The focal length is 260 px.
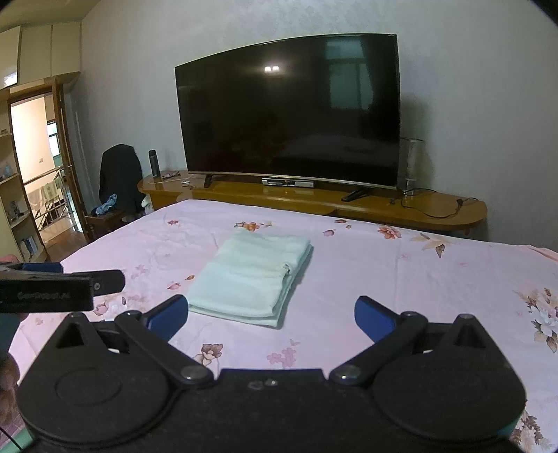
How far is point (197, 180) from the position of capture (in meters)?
1.524

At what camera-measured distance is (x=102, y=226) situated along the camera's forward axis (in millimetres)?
2043

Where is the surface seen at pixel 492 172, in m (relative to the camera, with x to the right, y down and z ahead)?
(1.109, -0.334, 0.977)

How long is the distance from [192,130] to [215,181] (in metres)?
0.337

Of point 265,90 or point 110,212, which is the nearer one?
point 265,90

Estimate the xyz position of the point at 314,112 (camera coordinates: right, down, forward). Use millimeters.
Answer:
(163, -555, 1057)

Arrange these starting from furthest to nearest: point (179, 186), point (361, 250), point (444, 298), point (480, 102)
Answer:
point (179, 186) → point (480, 102) → point (361, 250) → point (444, 298)

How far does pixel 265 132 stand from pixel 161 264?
2.845ft

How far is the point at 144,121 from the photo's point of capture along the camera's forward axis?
1.786 meters

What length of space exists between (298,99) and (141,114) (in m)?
1.452

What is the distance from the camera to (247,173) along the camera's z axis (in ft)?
4.436

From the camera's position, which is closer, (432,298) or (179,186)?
(432,298)

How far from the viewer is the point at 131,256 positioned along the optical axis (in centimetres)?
62.0

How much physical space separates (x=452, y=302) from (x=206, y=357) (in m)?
0.464

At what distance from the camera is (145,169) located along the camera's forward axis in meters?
2.010

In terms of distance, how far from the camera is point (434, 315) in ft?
1.315

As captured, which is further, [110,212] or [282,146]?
[110,212]

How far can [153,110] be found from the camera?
170.0 cm

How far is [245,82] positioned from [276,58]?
0.656ft

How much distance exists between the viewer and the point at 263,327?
16.57 inches

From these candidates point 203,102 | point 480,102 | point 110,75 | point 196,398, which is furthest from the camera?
point 110,75

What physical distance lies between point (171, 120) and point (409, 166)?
1.606 meters

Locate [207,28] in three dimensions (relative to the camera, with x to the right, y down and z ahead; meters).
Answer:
(-0.448, -1.341, 1.235)
